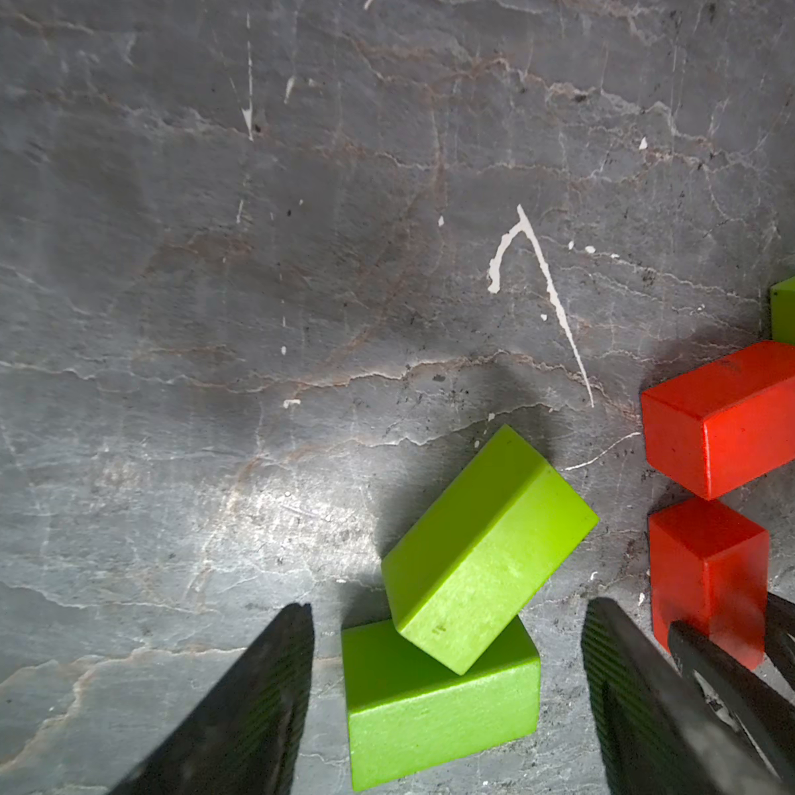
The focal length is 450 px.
required TCP move to reach the red bar at <735, 418> (millimetres; count right and down and forward as positive): (+90, -16, +58)
claw alignment to the green bar at <425, 716> (millimetres; count right and down as positive): (-7, +54)
the green bar at <425, 716> forward separation from the jaw tips along the gripper's pointing direction (millimetres): 14
